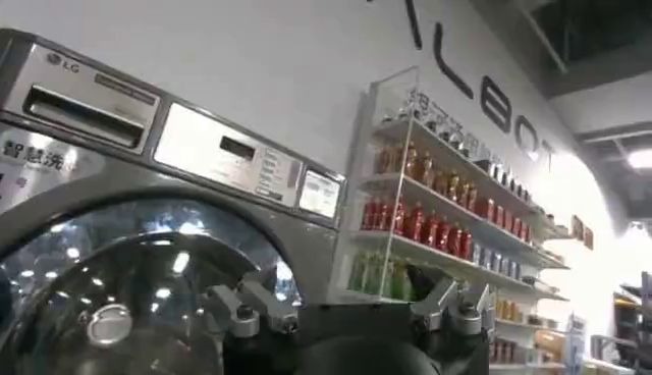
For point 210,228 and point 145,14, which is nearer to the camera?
point 210,228

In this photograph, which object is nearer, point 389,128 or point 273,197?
point 273,197

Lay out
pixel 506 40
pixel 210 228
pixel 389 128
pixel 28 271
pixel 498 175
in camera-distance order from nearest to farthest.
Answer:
pixel 28 271
pixel 210 228
pixel 389 128
pixel 498 175
pixel 506 40

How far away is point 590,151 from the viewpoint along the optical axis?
215.94 inches

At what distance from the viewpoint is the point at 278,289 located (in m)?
0.70

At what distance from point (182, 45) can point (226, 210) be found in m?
1.10

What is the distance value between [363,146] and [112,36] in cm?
129.0

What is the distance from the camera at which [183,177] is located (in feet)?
1.92

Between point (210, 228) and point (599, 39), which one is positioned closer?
point (210, 228)

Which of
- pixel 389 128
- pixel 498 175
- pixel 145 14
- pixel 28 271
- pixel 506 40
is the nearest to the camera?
pixel 28 271

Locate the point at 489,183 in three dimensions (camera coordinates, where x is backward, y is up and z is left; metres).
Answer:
(-2.378, 0.073, -1.128)

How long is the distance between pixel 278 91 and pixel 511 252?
2444 millimetres

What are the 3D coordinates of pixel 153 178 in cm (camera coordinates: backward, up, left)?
(-55.5, 2.5, 29.2)

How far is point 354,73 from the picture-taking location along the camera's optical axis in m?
2.06

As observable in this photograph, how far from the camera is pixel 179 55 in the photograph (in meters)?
1.40

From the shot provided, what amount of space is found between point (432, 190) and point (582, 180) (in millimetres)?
4447

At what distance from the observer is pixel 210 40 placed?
1490mm

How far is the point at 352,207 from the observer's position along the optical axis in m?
1.96

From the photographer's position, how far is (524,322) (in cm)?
286.3

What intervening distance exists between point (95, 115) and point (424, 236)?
1.74m

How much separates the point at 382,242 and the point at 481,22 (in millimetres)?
2660

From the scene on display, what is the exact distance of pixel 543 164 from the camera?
4.10m

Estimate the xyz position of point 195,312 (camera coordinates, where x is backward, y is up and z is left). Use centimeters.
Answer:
(-62.3, -21.9, 25.0)
